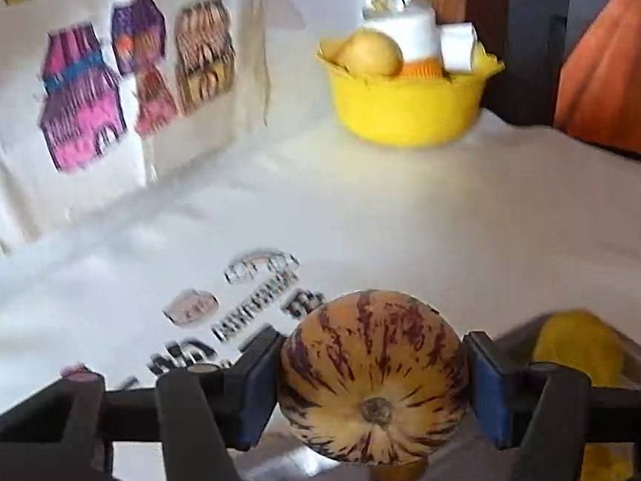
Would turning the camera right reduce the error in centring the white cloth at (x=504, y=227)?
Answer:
yes
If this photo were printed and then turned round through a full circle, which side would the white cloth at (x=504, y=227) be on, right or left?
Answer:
right
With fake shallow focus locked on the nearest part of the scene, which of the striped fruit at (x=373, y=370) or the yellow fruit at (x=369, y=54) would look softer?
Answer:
the yellow fruit
